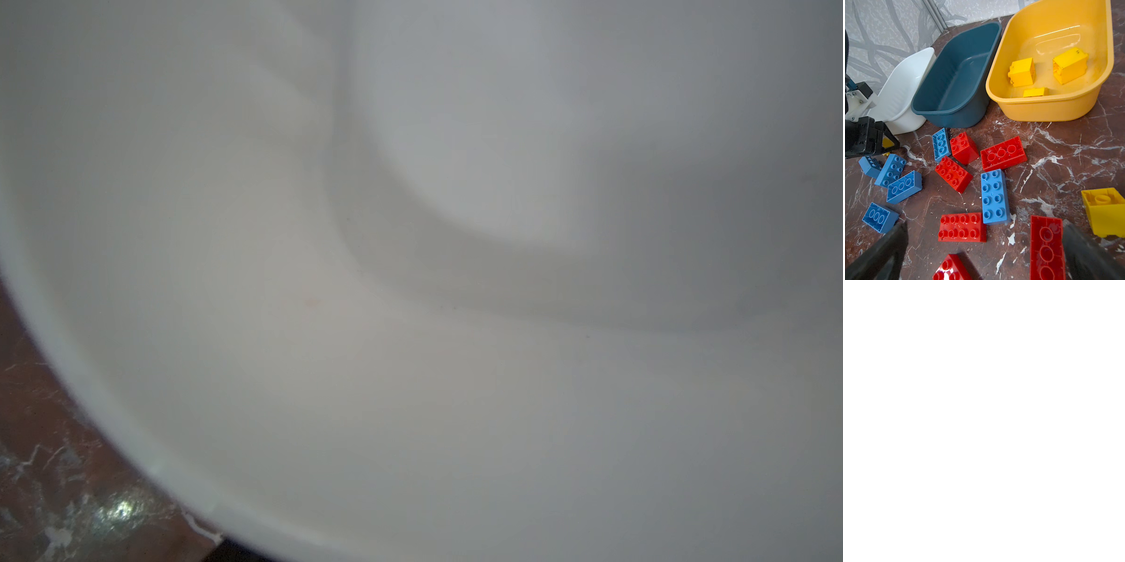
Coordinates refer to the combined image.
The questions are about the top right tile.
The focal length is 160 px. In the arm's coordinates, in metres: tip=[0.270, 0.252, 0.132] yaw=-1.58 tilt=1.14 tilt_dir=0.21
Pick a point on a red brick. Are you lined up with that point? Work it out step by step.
Red brick: pixel (1047, 247)
Going straight down, the gripper lands at: (1025, 245)
Offset right in the image: about 0.025 m
Offset up in the image: about -0.004 m
Image right, in the arm's axes = (cos(yaw), sin(yaw)) = (cos(-1.58), sin(-1.58)) = (-0.009, -1.000)
Image up, in the arm's axes = (-sin(yaw), cos(yaw)) = (1.000, -0.009)
Move = offset right * image right + offset up * image up = 0.025 * (-0.009, -1.000) + (-0.004) * (1.000, -0.009) = (-0.004, -0.025) m
Goal = tip + move = (0.270, 0.252) + (-0.004, -0.025) = (0.266, 0.227) m
Distance to move = sqrt((-0.004)^2 + (-0.025)^2) = 0.025 m
Lined up (within 0.02 m)? 0.025 >= 0.02, so no
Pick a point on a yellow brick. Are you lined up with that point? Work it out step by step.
Yellow brick: pixel (887, 143)
Going straight down, the gripper lands at: (1025, 245)
Offset right in the image: about -0.268 m
Offset up in the image: about 0.191 m
Image right, in the arm's axes = (cos(yaw), sin(yaw)) = (cos(-1.58), sin(-1.58)) = (-0.009, -1.000)
Image up, in the arm's axes = (-sin(yaw), cos(yaw)) = (1.000, -0.009)
Move = offset right * image right + offset up * image up = -0.268 * (-0.009, -1.000) + 0.191 * (1.000, -0.009) = (0.193, 0.266) m
Goal = tip + move = (0.270, 0.252) + (0.193, 0.266) = (0.463, 0.518) m
Distance to move = sqrt(0.193^2 + 0.266^2) = 0.329 m
Lined up (within 0.02 m)? 0.329 >= 0.02, so no
